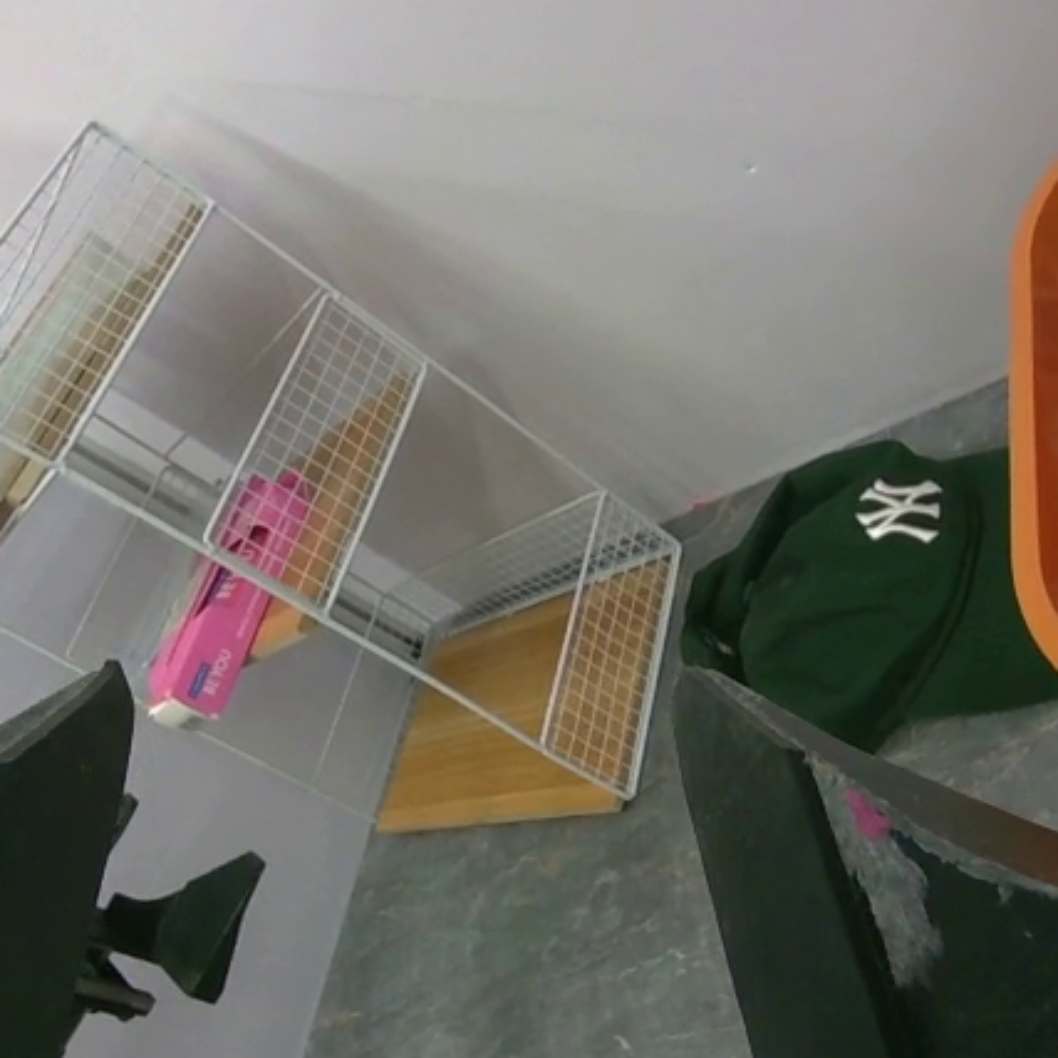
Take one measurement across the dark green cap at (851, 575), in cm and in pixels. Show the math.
Real size ≈ 14.9 cm
Edge pixels: (821, 459), (892, 730)
Size in the image = √((892 − 821)² + (730 − 459)²) = 280 px
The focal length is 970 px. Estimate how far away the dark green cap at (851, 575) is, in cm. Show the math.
Distance = focal length × real size / size in the image = 970 × 14.9 / 280 = 51.6 cm
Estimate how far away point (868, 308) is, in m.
0.546
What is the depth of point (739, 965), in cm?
12.3
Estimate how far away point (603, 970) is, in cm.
56.9
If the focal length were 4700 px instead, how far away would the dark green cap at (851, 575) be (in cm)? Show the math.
Distance = focal length × real size / size in the image = 4700 × 14.9 / 280 = 250.1 cm
